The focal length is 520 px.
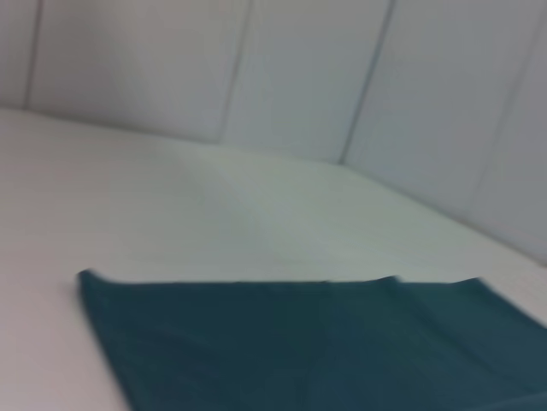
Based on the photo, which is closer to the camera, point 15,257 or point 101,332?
point 101,332

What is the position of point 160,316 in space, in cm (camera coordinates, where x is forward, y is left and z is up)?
(40.3, 8.3, -8.3)

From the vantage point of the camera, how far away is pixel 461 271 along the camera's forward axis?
0.766 m

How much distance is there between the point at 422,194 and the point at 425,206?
3.7 cm

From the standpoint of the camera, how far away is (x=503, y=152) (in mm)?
1041

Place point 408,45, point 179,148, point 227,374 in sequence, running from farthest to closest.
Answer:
point 408,45 > point 179,148 > point 227,374

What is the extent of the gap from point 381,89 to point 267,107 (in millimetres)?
309

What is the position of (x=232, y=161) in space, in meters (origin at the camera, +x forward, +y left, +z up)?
(1.052, 0.072, 0.097)

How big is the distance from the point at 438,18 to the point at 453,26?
0.159 ft

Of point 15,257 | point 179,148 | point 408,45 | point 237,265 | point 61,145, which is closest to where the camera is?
point 15,257

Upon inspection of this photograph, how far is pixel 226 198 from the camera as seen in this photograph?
79.6 centimetres

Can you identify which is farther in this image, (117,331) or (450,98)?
(450,98)

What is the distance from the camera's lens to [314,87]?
1.248m

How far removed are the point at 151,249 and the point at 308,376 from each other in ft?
0.734

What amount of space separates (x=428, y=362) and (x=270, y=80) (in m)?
0.842

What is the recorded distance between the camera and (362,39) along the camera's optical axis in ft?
4.174

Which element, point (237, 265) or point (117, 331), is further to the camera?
point (237, 265)

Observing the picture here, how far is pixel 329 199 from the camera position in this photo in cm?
98.2

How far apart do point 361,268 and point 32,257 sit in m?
0.381

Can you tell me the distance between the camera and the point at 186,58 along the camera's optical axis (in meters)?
1.058

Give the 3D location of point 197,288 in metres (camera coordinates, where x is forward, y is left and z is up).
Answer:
(0.473, 0.064, -0.072)

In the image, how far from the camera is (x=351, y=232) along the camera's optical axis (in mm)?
806

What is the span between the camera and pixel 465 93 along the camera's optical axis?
1.119 meters
